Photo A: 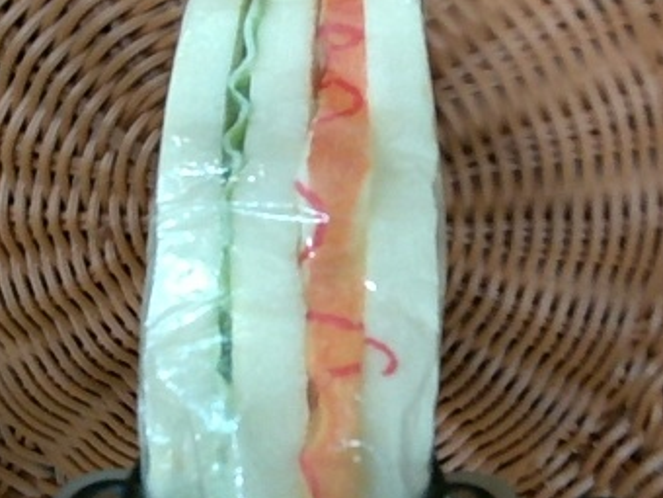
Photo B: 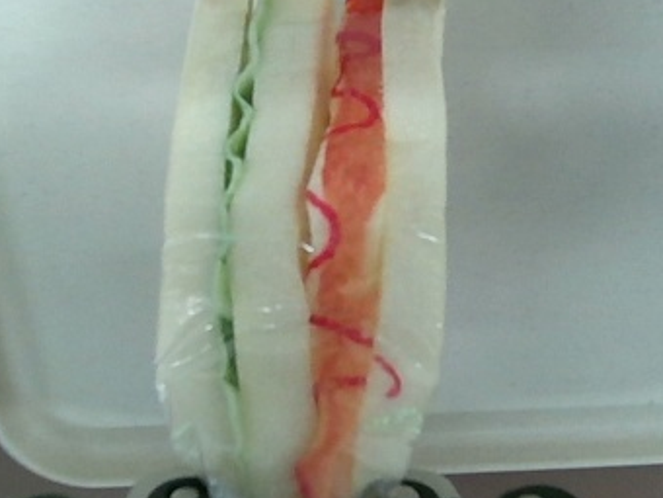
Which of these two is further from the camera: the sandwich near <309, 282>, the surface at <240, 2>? The surface at <240, 2> sits farther back.
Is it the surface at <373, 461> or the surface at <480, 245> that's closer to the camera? The surface at <373, 461> is in front.
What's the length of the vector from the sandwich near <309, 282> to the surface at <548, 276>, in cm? Just about 16.1 centimeters.
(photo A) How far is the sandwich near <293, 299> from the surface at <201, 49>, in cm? Approximately 5.0 centimeters.
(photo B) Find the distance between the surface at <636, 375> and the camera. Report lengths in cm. 27.8 centimeters, roughly.
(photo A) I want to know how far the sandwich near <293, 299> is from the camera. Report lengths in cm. Somewhere near 11.8 centimeters.
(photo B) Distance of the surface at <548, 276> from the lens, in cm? The camera is 25.9 centimeters from the surface at <548, 276>.
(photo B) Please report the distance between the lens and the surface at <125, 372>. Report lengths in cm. 28.0 centimeters from the camera.
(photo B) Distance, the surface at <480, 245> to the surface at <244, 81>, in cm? Best guess: 14.2 centimeters.
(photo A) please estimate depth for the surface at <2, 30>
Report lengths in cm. Maybe 18.9 centimeters.
